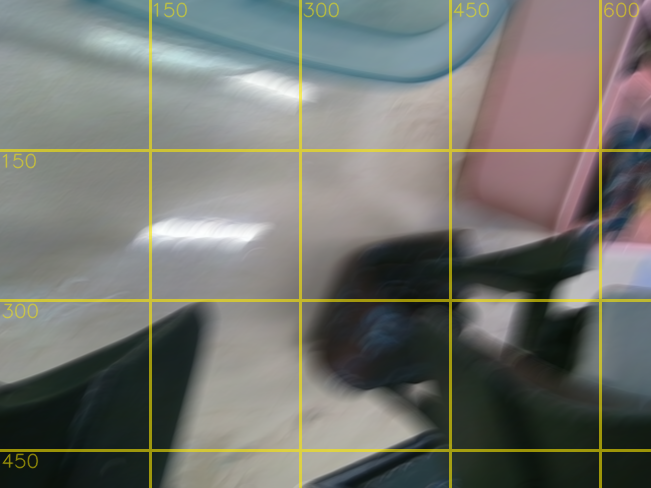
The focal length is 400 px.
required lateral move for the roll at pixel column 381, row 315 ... Right.
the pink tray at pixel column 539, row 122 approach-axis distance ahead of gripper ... 14.9 centimeters.
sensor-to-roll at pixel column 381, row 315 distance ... 22.1 centimeters.
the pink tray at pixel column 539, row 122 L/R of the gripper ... Right.
